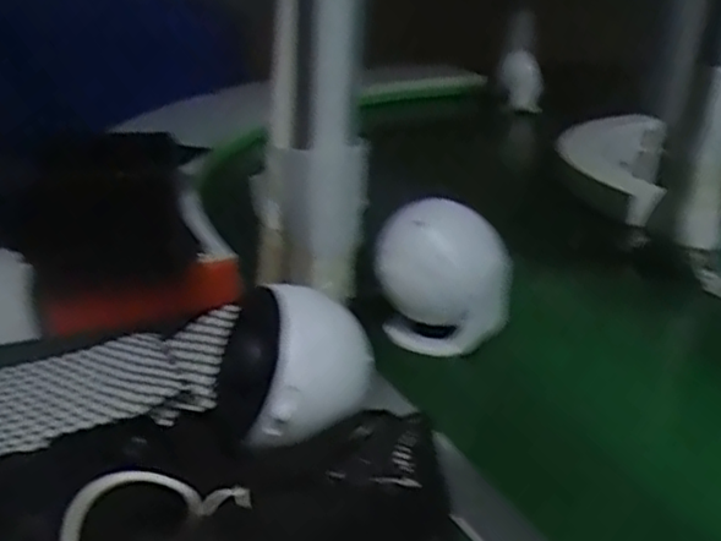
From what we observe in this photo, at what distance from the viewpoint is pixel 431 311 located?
0.70 m

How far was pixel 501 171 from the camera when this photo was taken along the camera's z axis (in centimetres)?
171.7

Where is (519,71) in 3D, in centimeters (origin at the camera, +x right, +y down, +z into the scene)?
(32.3, -40.4, 164.7)

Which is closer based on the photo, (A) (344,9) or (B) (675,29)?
(A) (344,9)

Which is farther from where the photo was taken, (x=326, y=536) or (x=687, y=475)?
(x=687, y=475)

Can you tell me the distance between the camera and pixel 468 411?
929 mm

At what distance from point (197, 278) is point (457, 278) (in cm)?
25.4

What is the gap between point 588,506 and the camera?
97.3 cm

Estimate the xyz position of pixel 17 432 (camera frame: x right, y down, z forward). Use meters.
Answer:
(-0.239, 0.113, 0.571)

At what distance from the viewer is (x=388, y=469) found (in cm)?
44.8

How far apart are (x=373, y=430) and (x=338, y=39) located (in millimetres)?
278

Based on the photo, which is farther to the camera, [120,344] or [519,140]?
[519,140]

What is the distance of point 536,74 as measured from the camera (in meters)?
1.62

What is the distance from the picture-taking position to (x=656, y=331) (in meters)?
0.93

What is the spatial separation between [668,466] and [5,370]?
2.446 feet

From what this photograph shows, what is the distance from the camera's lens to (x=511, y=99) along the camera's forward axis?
1.71m

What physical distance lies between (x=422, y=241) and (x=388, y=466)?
27.1cm

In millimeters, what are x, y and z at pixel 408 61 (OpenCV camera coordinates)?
(84, -366, 1426)

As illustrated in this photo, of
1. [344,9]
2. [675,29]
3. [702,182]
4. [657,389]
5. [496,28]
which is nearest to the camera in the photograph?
[344,9]

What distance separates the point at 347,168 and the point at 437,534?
11.85 inches

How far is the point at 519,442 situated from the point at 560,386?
0.267 ft

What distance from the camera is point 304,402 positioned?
0.46 metres

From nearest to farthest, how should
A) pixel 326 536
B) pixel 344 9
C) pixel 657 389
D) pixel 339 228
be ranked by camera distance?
pixel 326 536 < pixel 344 9 < pixel 339 228 < pixel 657 389
